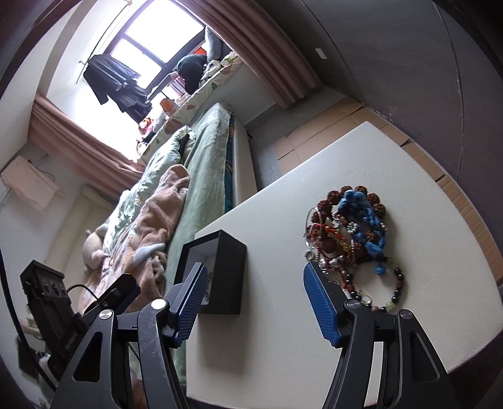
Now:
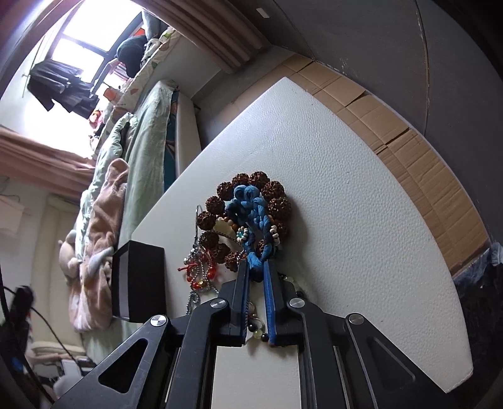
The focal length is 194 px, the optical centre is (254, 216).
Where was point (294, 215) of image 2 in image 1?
[386, 217]
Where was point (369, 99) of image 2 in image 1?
[412, 146]
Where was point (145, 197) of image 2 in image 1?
[208, 204]
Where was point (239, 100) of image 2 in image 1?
[292, 135]
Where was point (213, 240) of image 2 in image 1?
[325, 231]
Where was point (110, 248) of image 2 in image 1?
[162, 243]
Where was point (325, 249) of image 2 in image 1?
[408, 239]
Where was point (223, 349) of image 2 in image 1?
[315, 330]
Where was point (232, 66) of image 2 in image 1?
[287, 102]
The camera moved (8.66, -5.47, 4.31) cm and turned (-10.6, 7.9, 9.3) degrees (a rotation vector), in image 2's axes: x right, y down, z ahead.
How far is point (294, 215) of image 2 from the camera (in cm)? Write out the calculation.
Same point in image 1: (386, 217)
Lens distortion: too large to triangulate
Estimated depth ≈ 15.4 cm
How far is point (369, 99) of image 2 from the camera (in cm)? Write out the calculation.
Same point in image 1: (412, 146)
Lens distortion: too large to triangulate
Estimated depth ≈ 56.0 cm
